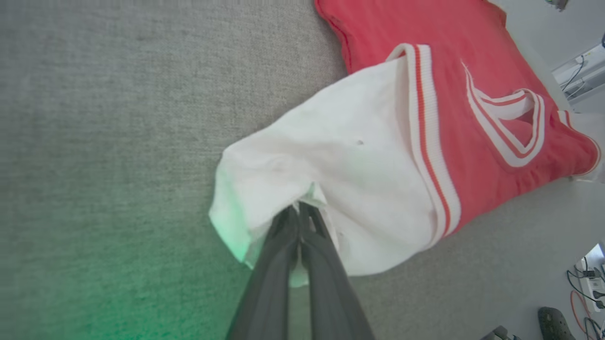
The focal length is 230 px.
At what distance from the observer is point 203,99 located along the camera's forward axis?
0.092 meters

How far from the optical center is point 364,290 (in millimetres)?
103

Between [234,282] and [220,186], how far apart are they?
3.4cm

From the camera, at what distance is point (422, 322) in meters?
0.115

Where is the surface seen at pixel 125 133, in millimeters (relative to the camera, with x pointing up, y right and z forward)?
(11, -60, 78)

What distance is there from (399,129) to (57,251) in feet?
0.406

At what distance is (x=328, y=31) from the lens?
131 millimetres

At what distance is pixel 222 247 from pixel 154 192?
0.030 m

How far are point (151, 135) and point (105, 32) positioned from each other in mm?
44

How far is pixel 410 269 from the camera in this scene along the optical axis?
4.55 inches

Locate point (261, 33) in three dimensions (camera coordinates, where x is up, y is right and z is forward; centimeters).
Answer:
(6.3, -1.9, 11.1)

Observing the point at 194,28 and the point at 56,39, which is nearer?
the point at 56,39

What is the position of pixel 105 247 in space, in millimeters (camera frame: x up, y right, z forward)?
(-25, -60, 70)

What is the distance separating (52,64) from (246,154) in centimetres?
7.1

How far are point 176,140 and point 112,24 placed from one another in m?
0.052

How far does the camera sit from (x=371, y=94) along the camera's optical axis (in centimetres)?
9.9

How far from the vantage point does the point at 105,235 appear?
7.0 cm

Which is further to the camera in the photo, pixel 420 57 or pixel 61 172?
pixel 420 57

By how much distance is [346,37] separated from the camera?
124 millimetres

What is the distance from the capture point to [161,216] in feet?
0.254

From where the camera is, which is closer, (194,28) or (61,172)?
(61,172)
